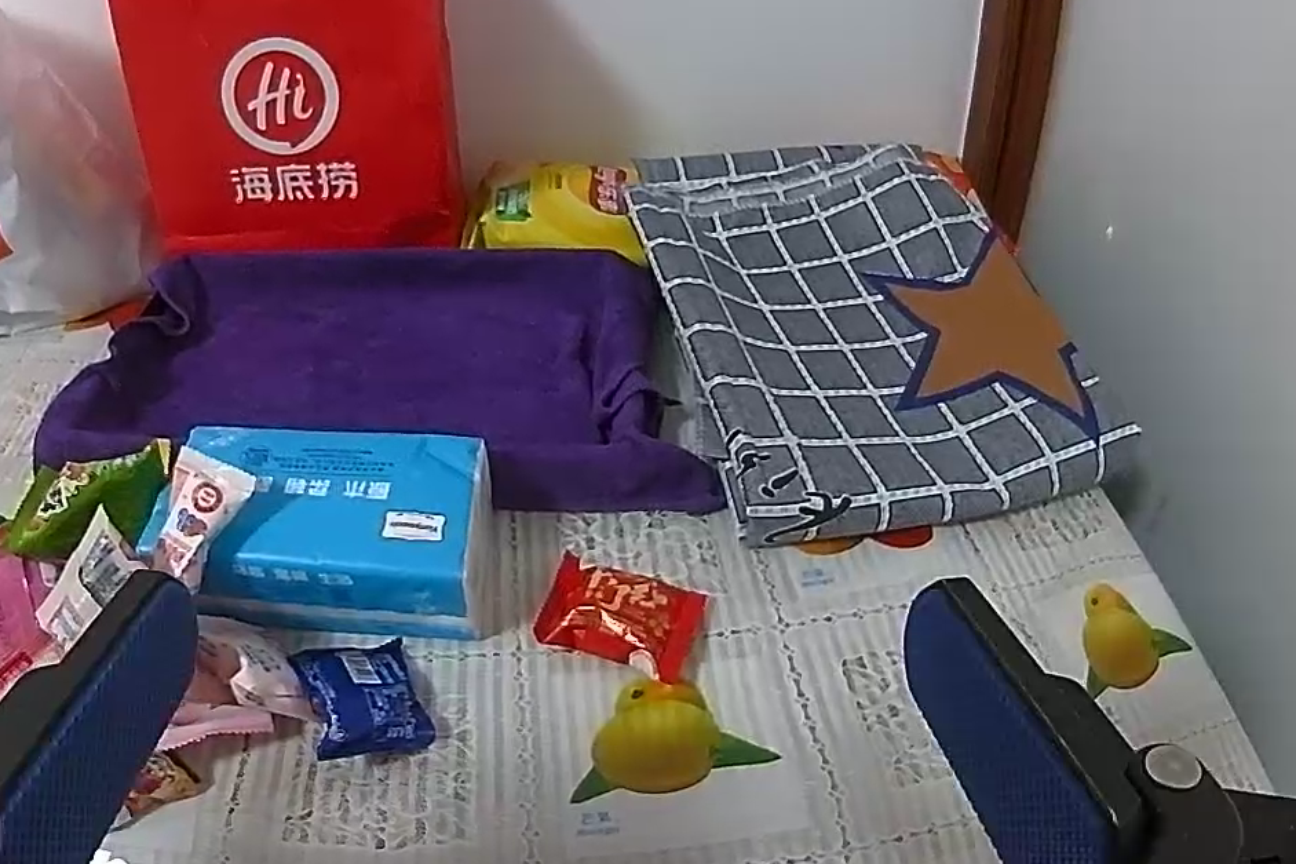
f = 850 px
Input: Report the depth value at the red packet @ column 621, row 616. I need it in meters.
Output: approx. 0.355 meters
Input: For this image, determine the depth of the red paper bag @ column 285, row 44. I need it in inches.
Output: approx. 20.1 inches
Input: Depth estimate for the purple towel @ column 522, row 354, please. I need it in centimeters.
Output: approx. 54.1 centimeters
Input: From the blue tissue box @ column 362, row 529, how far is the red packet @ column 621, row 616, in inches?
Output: approx. 4.6 inches
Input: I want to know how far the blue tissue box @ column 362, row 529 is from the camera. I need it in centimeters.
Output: approx. 35.3 centimeters
